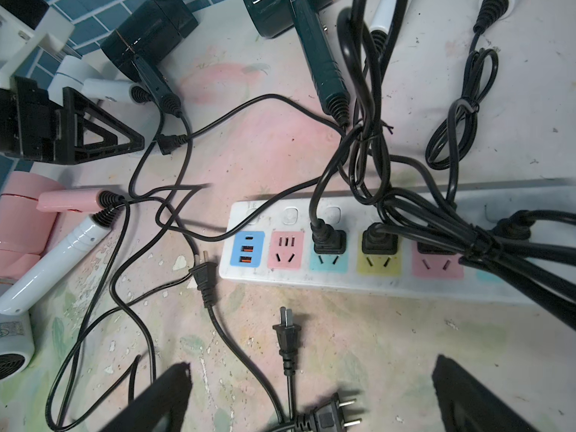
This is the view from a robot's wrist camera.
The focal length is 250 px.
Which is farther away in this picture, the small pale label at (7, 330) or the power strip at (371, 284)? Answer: the small pale label
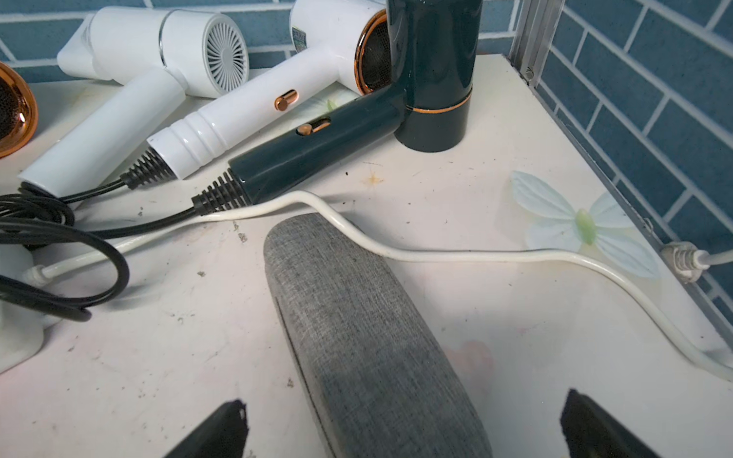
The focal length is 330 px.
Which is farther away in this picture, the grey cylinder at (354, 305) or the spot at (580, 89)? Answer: the spot at (580, 89)
